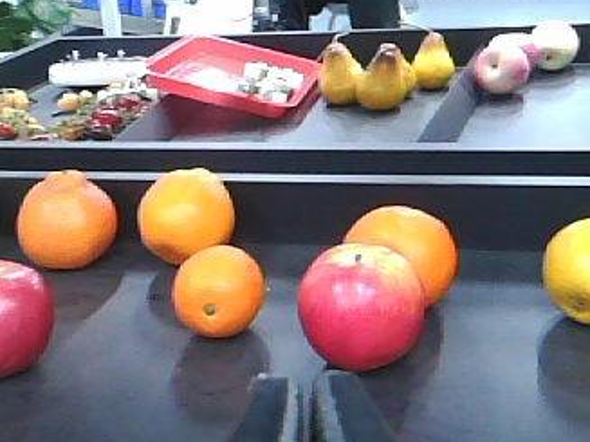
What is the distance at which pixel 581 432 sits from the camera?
584mm

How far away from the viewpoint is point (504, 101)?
136.6 cm

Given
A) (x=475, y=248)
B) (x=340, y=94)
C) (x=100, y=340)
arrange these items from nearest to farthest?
(x=100, y=340), (x=475, y=248), (x=340, y=94)

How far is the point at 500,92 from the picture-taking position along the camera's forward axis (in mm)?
1389

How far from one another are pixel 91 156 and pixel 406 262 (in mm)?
510

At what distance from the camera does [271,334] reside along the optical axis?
2.421ft

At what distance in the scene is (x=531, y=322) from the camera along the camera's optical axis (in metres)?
0.727

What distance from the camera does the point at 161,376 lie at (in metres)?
0.686

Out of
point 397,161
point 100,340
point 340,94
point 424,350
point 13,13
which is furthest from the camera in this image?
point 13,13

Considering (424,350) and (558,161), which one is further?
(558,161)

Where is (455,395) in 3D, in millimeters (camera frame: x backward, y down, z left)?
(-633, 124, -113)

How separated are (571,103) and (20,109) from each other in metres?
0.870

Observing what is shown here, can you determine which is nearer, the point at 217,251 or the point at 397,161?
the point at 217,251

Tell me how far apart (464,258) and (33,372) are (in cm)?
40.6

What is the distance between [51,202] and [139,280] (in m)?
0.113

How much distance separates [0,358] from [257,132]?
0.692m

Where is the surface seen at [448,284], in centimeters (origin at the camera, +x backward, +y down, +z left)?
(-73.6, 5.2, -12.6)

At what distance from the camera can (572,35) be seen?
1.492 m

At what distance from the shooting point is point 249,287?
71.8cm

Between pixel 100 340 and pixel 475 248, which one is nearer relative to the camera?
pixel 100 340

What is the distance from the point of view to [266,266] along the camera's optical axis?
0.870m

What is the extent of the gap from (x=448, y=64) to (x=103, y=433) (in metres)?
1.013

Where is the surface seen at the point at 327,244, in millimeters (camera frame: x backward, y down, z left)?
(-905, 24, -32)
